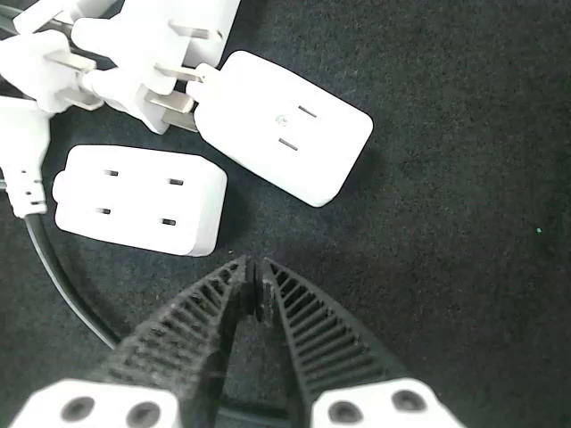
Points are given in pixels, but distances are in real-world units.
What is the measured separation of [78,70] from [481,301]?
0.155 meters

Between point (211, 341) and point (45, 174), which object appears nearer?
point (211, 341)

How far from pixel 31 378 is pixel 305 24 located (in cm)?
15.8

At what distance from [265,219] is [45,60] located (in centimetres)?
8.7

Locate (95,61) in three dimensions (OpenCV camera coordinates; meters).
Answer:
(-0.066, -0.052, 0.145)

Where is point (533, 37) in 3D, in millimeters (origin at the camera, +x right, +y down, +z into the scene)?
(85, -57, 136)

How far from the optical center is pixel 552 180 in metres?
0.136

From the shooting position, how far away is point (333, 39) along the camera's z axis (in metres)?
0.140

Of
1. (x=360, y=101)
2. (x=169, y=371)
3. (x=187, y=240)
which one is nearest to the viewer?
(x=169, y=371)

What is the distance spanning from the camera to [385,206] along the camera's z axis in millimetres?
140

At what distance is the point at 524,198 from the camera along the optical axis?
138mm

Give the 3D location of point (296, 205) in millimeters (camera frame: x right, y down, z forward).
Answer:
(6, -1, 142)

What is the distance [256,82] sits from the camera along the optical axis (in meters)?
0.123

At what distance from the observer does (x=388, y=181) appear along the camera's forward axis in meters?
0.138

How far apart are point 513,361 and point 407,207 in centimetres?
6.2

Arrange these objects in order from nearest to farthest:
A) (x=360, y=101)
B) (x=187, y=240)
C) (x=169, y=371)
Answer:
(x=169, y=371) → (x=187, y=240) → (x=360, y=101)

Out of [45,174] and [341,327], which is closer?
[341,327]

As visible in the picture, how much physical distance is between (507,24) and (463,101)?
0.099 feet

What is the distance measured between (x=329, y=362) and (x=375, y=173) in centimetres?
7.2

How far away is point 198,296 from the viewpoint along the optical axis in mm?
109

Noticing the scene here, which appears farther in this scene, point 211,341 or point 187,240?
point 187,240

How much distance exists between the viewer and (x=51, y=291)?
14.5 centimetres

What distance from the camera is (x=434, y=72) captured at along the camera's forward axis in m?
0.137
